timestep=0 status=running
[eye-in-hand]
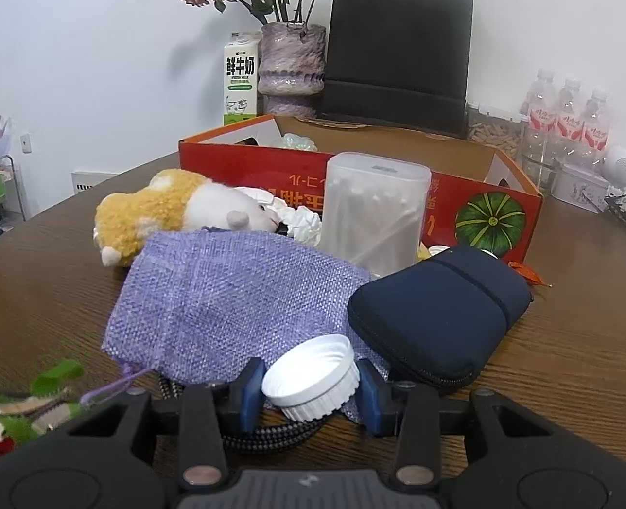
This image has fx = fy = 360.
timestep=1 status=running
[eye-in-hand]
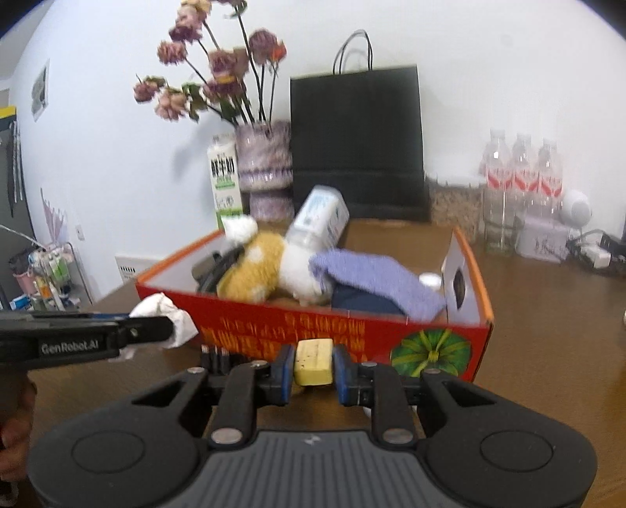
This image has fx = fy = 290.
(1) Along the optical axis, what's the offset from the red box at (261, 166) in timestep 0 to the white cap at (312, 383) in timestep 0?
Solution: Looks like -0.191 m.
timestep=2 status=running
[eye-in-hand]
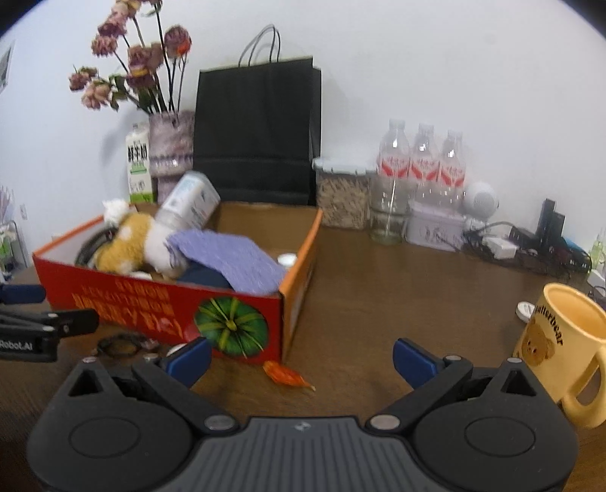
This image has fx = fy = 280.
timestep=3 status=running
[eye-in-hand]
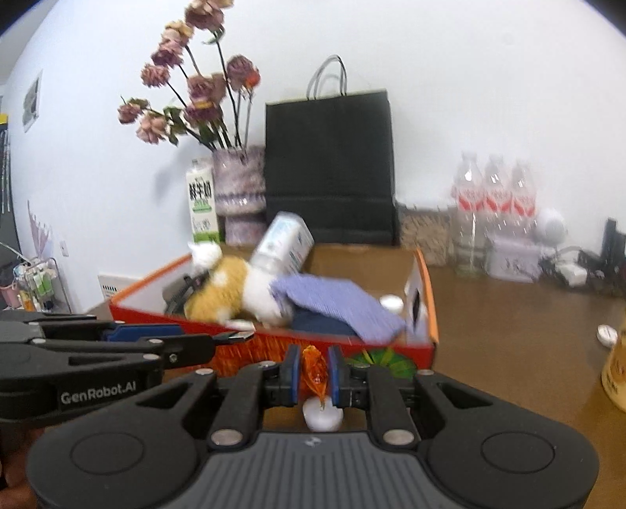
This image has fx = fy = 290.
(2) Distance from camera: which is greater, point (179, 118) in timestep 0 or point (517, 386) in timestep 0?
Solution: That's point (179, 118) in timestep 0.
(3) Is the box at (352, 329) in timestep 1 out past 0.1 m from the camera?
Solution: Yep.
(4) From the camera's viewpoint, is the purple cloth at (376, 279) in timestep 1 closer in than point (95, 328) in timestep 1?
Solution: Nope.
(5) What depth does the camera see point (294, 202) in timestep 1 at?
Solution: 0.577 m from the camera.
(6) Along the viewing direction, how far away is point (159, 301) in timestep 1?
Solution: Its depth is about 0.192 m.
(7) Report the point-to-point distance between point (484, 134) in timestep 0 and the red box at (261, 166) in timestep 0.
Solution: About 0.443 m apart.
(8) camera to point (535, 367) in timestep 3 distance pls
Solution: It's about 0.225 m away.
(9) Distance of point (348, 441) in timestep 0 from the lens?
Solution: Its depth is about 0.140 m.
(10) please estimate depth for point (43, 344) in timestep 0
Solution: Depth: 0.175 m.
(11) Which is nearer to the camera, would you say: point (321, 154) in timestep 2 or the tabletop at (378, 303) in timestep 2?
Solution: The tabletop at (378, 303) in timestep 2 is nearer.
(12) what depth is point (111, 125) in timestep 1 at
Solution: 0.806 m or so.
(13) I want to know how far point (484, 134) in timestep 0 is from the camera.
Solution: 0.555 m.
